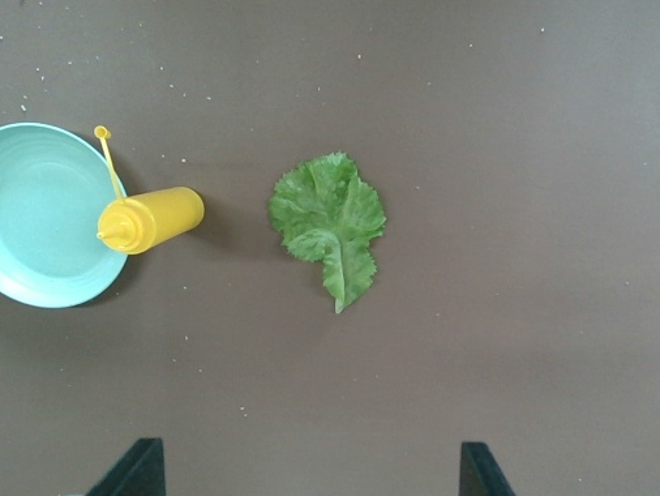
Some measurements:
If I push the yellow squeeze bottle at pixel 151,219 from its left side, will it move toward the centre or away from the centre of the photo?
toward the centre
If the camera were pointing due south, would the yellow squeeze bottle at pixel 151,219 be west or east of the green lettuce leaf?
east
